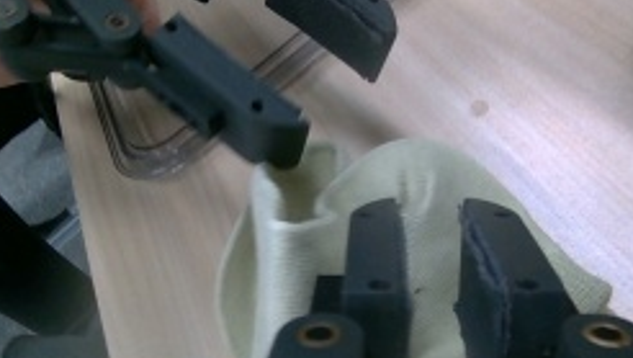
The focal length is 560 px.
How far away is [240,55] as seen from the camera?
0.831 feet

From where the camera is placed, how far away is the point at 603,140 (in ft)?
0.483

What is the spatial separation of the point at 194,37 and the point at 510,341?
0.320 ft

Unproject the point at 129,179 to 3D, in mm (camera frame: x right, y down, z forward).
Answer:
(-78, 0, 246)

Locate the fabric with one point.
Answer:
(415, 222)

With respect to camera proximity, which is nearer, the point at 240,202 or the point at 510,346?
the point at 510,346

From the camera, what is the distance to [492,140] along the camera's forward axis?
0.166m

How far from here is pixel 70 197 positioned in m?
1.524

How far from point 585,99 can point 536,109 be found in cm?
1.4

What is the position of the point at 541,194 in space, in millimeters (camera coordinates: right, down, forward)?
(62, 4, 148)

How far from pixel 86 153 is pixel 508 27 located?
0.197 m

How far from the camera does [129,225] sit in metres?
0.230

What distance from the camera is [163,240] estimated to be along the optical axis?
216 millimetres

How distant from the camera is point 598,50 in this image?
16.3cm

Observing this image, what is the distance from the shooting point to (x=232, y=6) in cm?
27.7

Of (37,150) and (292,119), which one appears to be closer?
(292,119)

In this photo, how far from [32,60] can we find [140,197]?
4.30 inches

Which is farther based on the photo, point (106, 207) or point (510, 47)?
point (106, 207)
